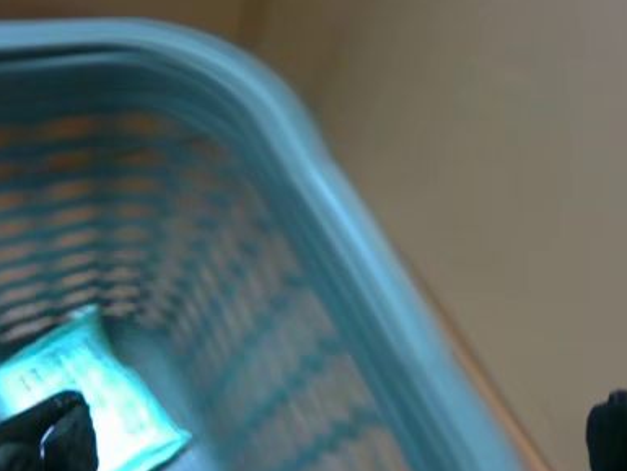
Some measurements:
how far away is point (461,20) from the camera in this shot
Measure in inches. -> The camera is 17.1 in from point (461,20).
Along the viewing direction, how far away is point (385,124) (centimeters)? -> Looks like 55.2 cm.
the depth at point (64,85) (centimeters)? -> Approximately 24.1 cm.
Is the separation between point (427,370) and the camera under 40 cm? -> yes
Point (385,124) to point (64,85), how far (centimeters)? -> The distance is about 36.6 cm.
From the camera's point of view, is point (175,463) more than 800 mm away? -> no
